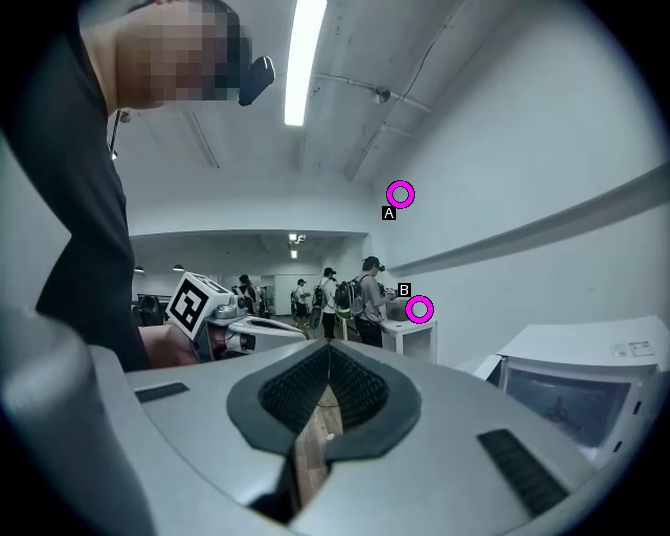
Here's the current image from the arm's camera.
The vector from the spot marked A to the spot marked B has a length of 1.59 m.
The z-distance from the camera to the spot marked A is 2.01 m.
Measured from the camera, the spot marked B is 1.91 m away.
